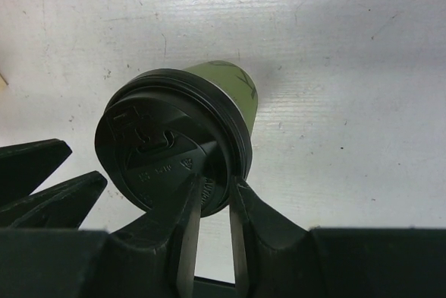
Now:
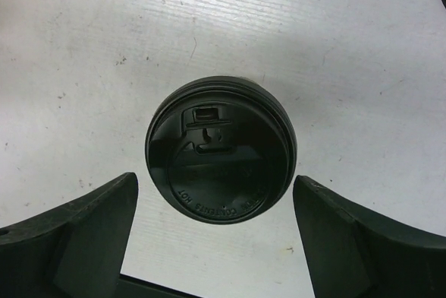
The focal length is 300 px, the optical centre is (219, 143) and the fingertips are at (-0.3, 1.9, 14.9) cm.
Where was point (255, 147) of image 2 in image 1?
[185, 136]
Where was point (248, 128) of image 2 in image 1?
[166, 119]
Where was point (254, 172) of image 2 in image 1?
[193, 161]
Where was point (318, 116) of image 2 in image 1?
[307, 81]
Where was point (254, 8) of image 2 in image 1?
out of view
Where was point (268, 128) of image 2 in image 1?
[182, 114]
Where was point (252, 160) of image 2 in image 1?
[190, 150]
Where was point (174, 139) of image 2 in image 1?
[113, 143]
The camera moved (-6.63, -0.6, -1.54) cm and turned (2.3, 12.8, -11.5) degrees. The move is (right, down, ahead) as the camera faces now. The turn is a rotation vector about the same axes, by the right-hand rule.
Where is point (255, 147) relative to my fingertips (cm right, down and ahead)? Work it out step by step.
Same point in image 1: (185, 136)
Lens distortion: small
Corrected for the turn = (185, 136) rotated by (-2.3, -12.8, 11.5) degrees = (116, 134)
Disparity in x = 116 − 255 = -139 px
Pixels from centre = 116 − 219 = -103 px
Depth = (focal length × move right − pixels from centre × move ahead) ÷ disparity = (300 × (-6.63) − (-103) × (-1.54)) ÷ (-139) = (-1989 − 158.62) ÷ (-139) = -2147.62 ÷ (-139) = 15.5 cm
Right of the camera = (x − centre x) × depth ÷ focal length = (255 − 219) × 15.5 ÷ 300 = 1.9 cm
Down from the camera = (y − centre y) × depth ÷ focal length = (147 − 143) × 15.5 ÷ 300 = 0.2 cm
From the fingertips = (right, down, depth) − fingertips = (1.9, 0.2, 15.5) − (-0.3, 1.9, 14.9) = (2.2, -1.7, 0.6) cm
Between the fingers? no
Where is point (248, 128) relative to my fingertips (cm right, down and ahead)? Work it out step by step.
Same point in image 1: (166, 119)
Lens distortion: small
Corrected for the turn = (166, 119) rotated by (-2.3, -12.8, 11.5) degrees = (99, 112)
Disparity in x = 99 − 248 = -149 px
Pixels from centre = 99 − 219 = -120 px
Depth = (focal length × move right − pixels from centre × move ahead) ÷ disparity = (300 × (-6.63) − (-120) × (-1.54)) ÷ (-149) = (-1989 − 184.8) ÷ (-149) = -2173.8 ÷ (-149) = 14.6 cm
Right of the camera = (x − centre x) × depth ÷ focal length = (248 − 219) × 14.6 ÷ 300 = 1.4 cm
Down from the camera = (y − centre y) × depth ÷ focal length = (128 − 143) × 14.6 ÷ 300 = -0.7 cm
From the fingertips = (right, down, depth) − fingertips = (1.4, -0.7, 14.6) − (-0.3, 1.9, 14.9) = (1.7, -2.6, -0.3) cm
Between the fingers? no
